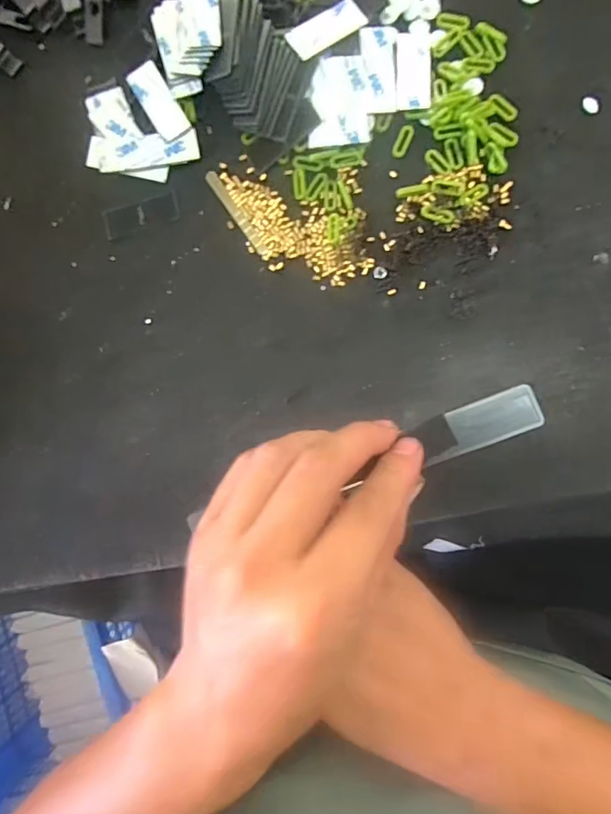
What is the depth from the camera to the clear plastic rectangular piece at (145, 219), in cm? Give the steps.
Opposite edges: (105, 229), (178, 206)
Real span across the view: about 5.1 cm
Span in the image = sqrt((178 - 105)^2 + (229 - 206)^2) = 77 px
Focal length: about 470 px
Depth = focal length * real span / span in the image = 470 * 5.1 / 77 = 31.1 cm
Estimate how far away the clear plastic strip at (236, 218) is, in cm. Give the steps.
Opposite edges: (208, 172), (265, 255)
Real span across the view: about 6.5 cm
Span in the image = sqrt((265 - 208)^2 + (255 - 172)^2) = 101 px
Depth = focal length * real span / span in the image = 470 * 6.5 / 101 = 30.2 cm
